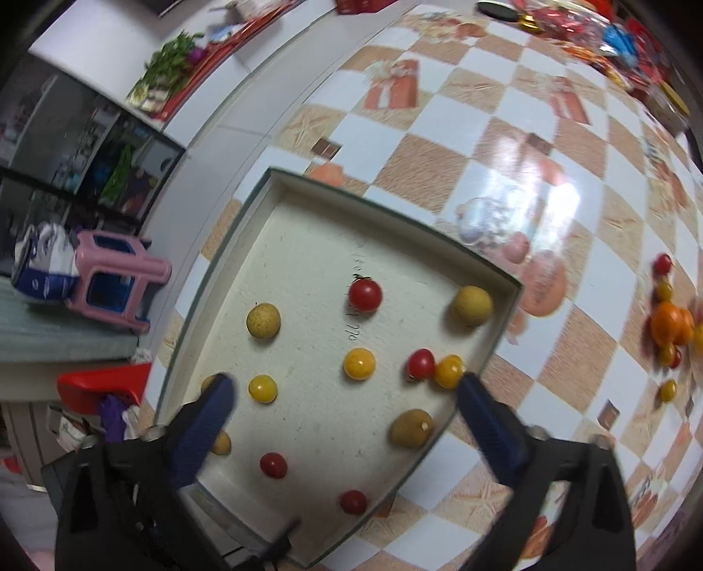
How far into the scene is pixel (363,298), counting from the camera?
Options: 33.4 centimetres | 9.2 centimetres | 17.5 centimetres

17.5 centimetres

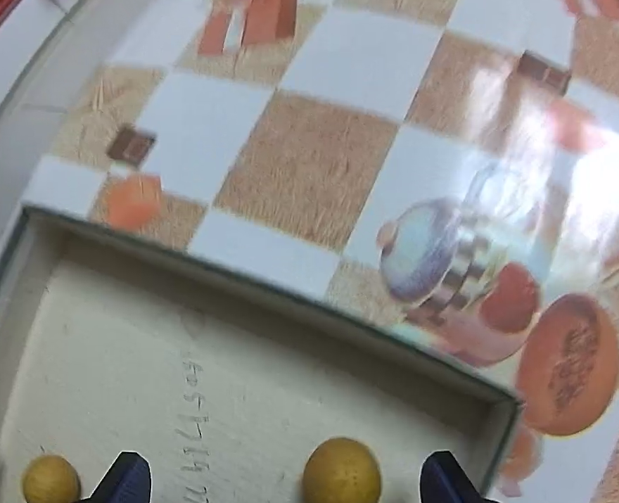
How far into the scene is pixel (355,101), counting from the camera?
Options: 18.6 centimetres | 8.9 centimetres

18.6 centimetres

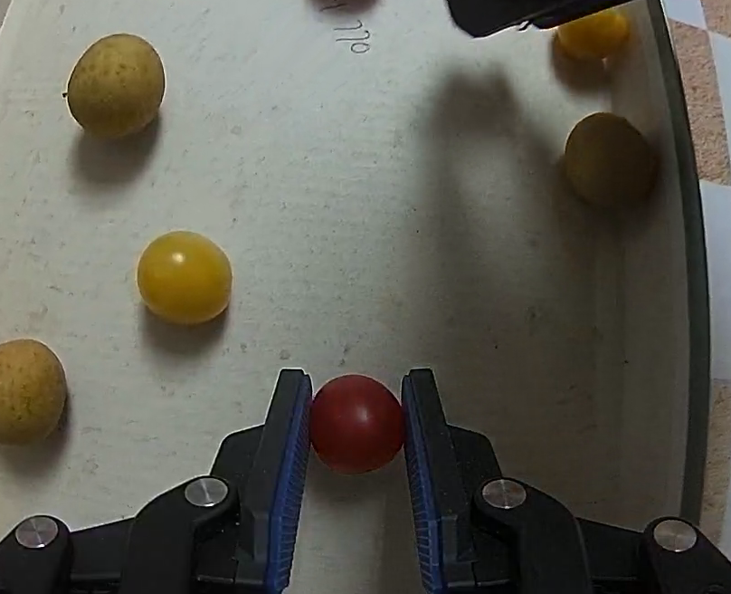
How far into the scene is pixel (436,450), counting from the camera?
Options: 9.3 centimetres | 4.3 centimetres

9.3 centimetres

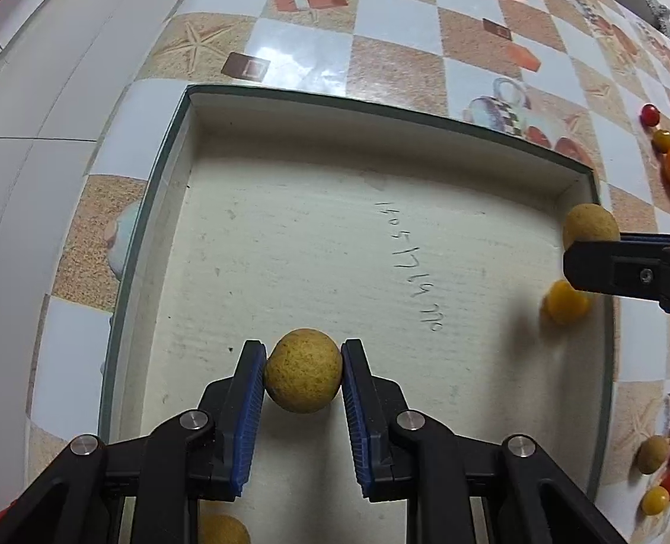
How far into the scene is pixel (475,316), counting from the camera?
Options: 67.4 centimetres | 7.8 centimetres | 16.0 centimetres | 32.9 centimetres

16.0 centimetres

